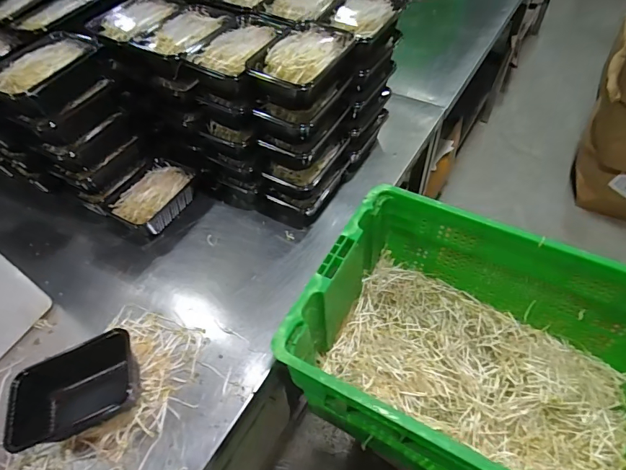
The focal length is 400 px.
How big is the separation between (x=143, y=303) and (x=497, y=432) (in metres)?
0.681

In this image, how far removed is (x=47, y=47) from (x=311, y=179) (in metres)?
0.529

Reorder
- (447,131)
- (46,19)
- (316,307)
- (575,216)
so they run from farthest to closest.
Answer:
(575,216) > (447,131) > (46,19) > (316,307)

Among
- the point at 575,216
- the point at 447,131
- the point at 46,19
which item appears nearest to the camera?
the point at 46,19

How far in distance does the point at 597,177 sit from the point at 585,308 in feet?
4.260

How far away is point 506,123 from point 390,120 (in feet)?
4.835

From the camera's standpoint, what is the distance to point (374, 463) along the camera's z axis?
121.5 centimetres

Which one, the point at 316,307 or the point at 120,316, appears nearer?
the point at 316,307

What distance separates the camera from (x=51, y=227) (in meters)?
0.906

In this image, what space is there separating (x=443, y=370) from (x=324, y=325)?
0.238 m

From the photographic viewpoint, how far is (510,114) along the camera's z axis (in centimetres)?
221.8

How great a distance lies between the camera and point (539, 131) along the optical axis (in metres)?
2.079

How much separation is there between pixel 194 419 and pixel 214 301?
209 millimetres

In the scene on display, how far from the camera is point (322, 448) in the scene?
1300mm

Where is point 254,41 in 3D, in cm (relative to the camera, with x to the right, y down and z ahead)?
(-10.1, -33.3, 69.3)

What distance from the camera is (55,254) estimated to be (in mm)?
843

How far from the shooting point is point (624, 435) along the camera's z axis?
0.686 m

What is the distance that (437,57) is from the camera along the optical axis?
4.131ft

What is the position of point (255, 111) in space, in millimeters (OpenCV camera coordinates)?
(-99, -213, 694)

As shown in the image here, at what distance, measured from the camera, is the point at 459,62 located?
1.218 metres

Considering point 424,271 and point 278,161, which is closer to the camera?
point 278,161

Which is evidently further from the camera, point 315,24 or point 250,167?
point 250,167

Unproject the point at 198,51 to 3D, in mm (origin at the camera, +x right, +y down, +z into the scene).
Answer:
(-197, -317, 695)
